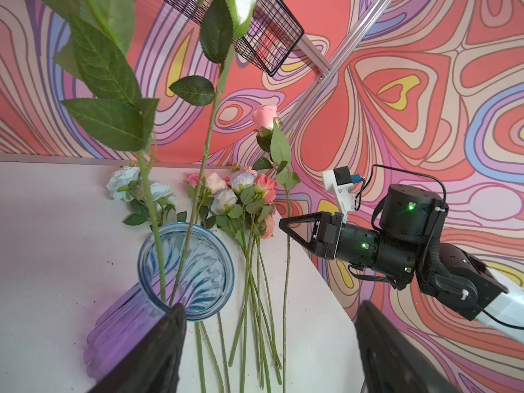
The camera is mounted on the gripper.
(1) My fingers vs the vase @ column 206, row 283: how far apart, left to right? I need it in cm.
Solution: Left by 7.1 cm
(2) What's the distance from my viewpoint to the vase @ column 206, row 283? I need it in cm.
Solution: Around 26.0 cm
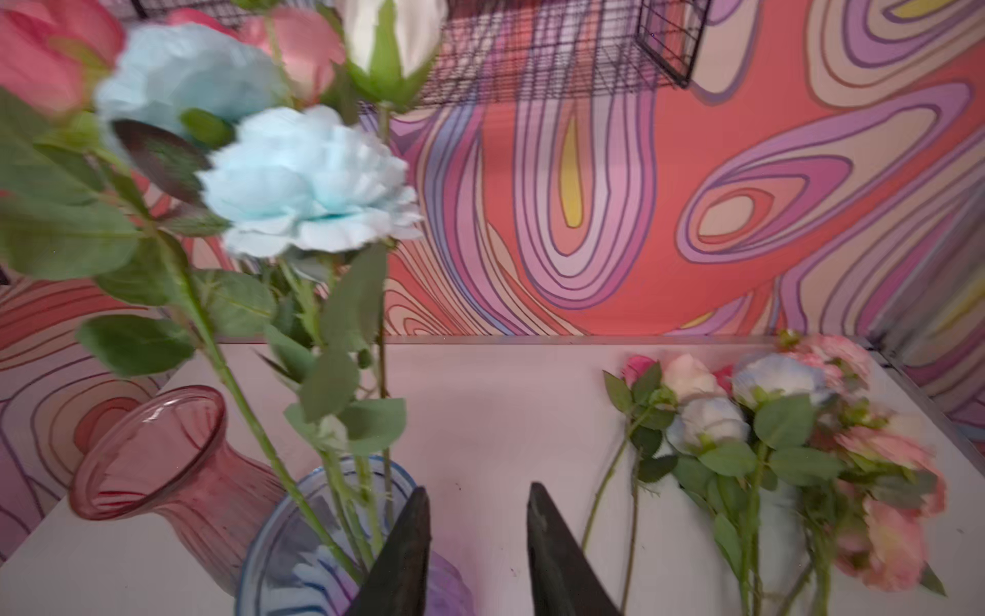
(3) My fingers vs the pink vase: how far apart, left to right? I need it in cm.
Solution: Left by 25.6 cm
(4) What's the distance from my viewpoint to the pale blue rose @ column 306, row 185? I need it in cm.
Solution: Around 11.4 cm
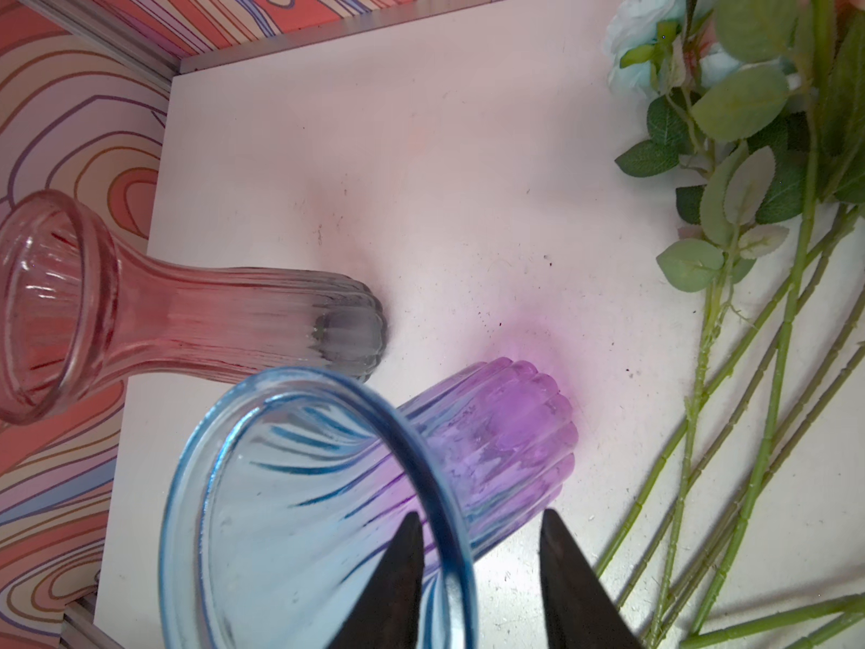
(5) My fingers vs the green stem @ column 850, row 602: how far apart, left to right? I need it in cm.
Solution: Right by 22.1 cm
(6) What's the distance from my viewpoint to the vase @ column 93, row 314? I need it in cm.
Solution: Around 14.8 cm
